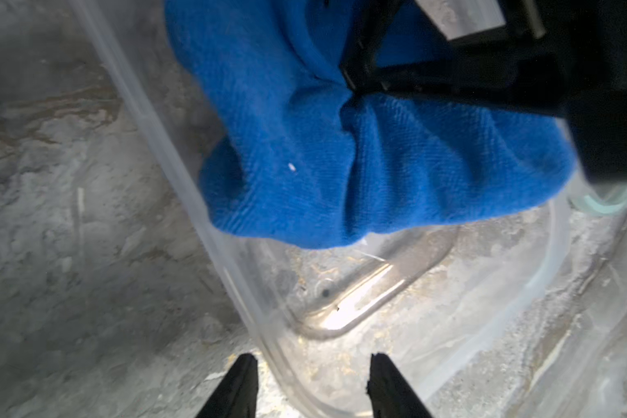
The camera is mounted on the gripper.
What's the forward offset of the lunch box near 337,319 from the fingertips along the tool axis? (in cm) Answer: 4.6
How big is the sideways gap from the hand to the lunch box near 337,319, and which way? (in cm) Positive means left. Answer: -1.1
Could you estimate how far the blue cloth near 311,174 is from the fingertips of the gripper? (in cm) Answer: 6.5
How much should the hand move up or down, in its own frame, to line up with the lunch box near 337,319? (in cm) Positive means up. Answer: -2.5
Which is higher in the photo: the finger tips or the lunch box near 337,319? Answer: the lunch box near 337,319
